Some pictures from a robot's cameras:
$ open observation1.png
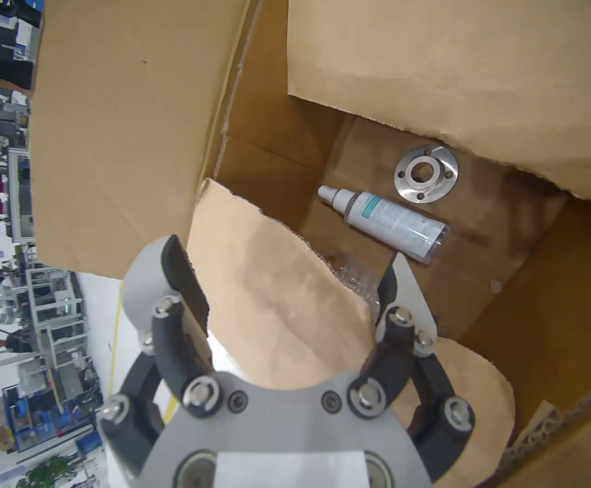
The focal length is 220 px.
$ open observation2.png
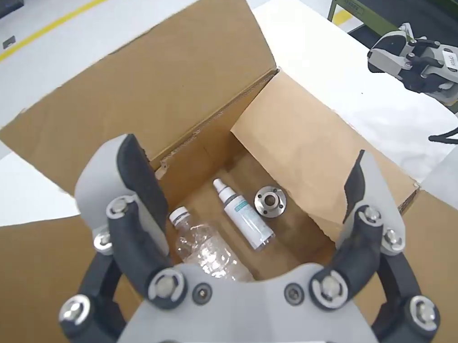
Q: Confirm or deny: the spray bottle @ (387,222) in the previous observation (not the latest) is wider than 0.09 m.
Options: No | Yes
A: No
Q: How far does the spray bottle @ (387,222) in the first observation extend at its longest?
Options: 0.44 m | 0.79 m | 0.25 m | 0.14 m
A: 0.14 m
